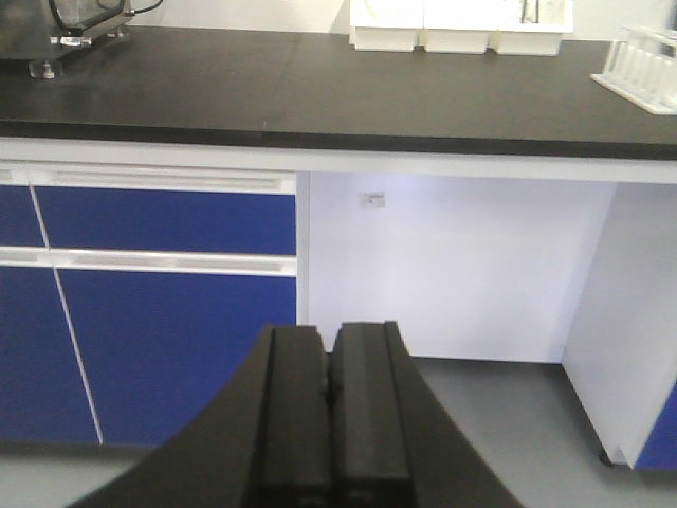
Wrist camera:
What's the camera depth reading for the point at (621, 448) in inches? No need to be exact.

42

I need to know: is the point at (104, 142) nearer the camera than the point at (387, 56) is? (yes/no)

yes

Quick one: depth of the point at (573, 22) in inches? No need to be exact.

51

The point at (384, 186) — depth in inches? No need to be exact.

45

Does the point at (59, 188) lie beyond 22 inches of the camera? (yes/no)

yes

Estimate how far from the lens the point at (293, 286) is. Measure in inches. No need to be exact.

33

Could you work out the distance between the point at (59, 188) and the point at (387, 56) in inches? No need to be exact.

27

